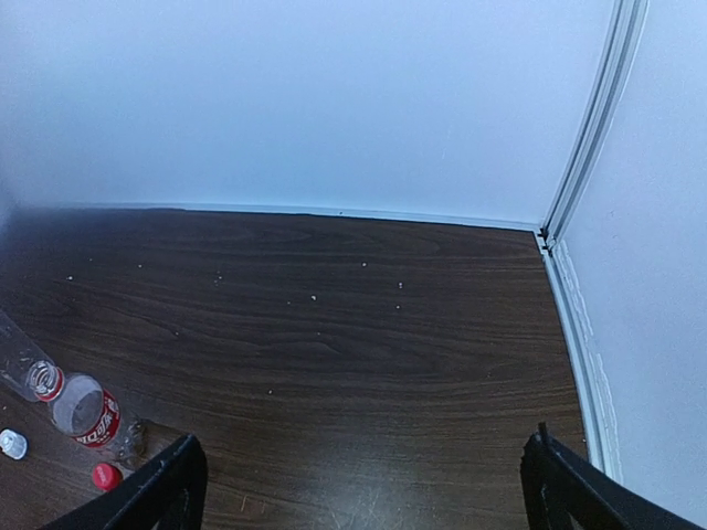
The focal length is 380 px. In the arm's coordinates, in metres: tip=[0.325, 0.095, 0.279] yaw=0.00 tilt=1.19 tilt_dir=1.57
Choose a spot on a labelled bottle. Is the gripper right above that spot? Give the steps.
Labelled bottle: pixel (84, 411)
Spot straight below the gripper: below the picture
Error right in the picture ≈ -0.238 m
Error up in the picture ≈ 0.058 m
Picture right, in the arm's axes = (cos(yaw), sin(yaw)) = (cos(0.00), sin(0.00)) = (1.000, 0.000)
Picture up, in the arm's axes = (-sin(yaw), cos(yaw)) = (0.000, 1.000)
Move = error right × picture right + error up × picture up = -0.238 × (1.000, 0.000) + 0.058 × (0.000, 1.000) = (-0.238, 0.058) m
New position = tip + move = (0.325, 0.095) + (-0.238, 0.058) = (0.087, 0.153) m
Distance to move = √((-0.238)² + 0.058²) = 0.245 m
Lined up (within 0.02 m)? 0.245 ≥ 0.02, so no
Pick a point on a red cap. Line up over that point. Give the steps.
Red cap: pixel (106, 475)
Spot straight below the gripper: below the picture
Error right in the picture ≈ -0.271 m
Error up in the picture ≈ 0.021 m
Picture right, in the arm's axes = (cos(yaw), sin(yaw)) = (cos(0.00), sin(0.00)) = (1.000, 0.000)
Picture up, in the arm's axes = (-sin(yaw), cos(yaw)) = (0.000, 1.000)
Move = error right × picture right + error up × picture up = -0.271 × (1.000, 0.000) + 0.021 × (0.000, 1.000) = (-0.271, 0.021) m
New position = tip + move = (0.325, 0.095) + (-0.271, 0.021) = (0.054, 0.116) m
Distance to move = √((-0.271)² + 0.021²) = 0.272 m
Lined up before moving (within 0.02 m)? 0.272 ≥ 0.02, so no
